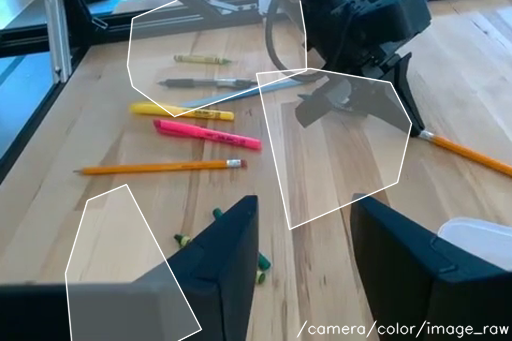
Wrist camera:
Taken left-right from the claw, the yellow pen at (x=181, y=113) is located 120 mm left.
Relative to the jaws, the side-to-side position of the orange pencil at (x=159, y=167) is 129 mm left.
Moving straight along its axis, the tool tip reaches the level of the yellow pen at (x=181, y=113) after 316 mm.
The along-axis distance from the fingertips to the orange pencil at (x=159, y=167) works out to 240 mm.
